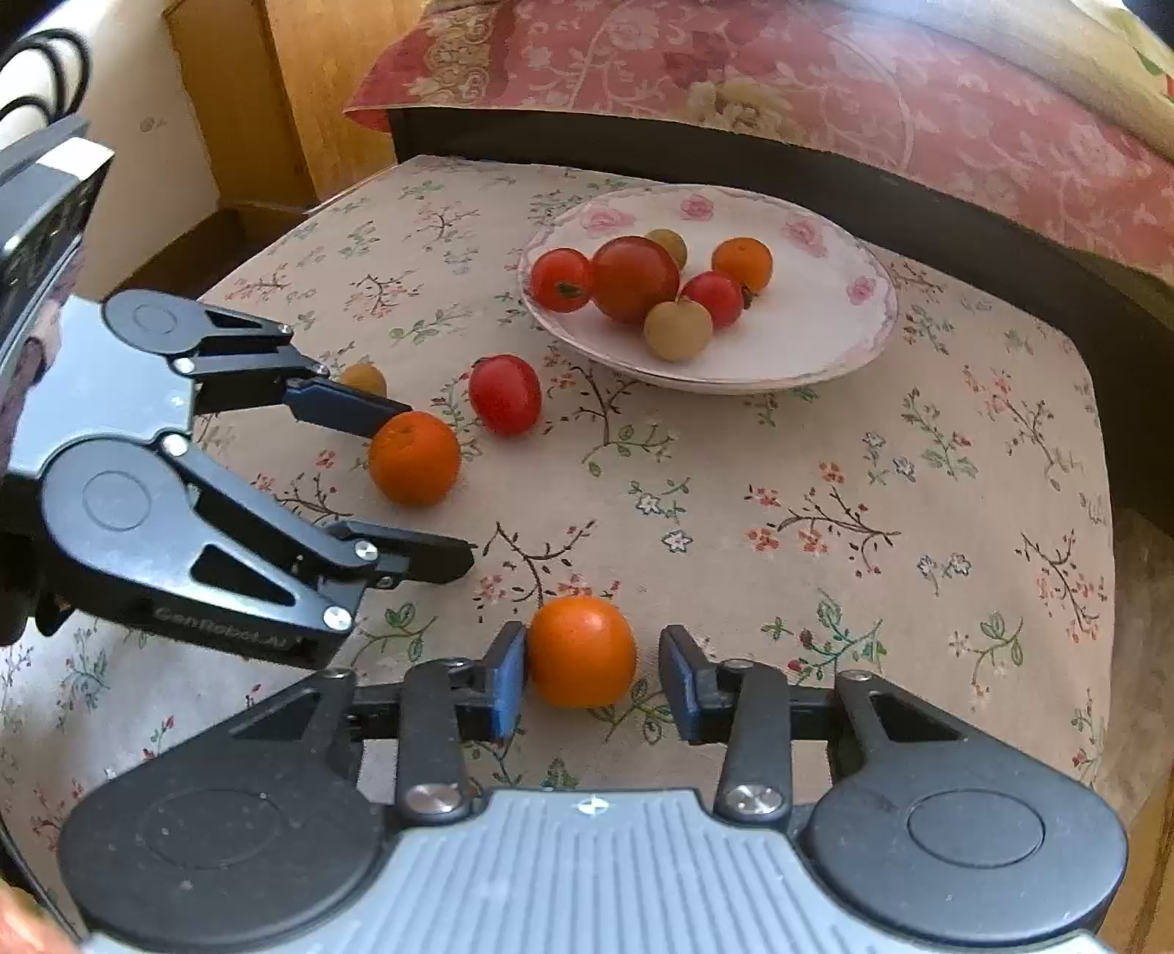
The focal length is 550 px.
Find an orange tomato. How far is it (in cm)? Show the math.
Location: (582, 650)
Edge pixels: (581, 594), (583, 709)
Apparent span = √((583 - 581)² + (709 - 594)²) = 115 px
Physical span ≈ 2.9 cm
Distance = focal length × physical span / apparent span = 550 × 2.9 / 115 = 13.9 cm
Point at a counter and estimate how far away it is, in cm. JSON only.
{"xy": [844, 514], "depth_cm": 19.3}
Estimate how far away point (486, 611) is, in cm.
18.4
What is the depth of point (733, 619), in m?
0.175
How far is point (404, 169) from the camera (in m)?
0.419
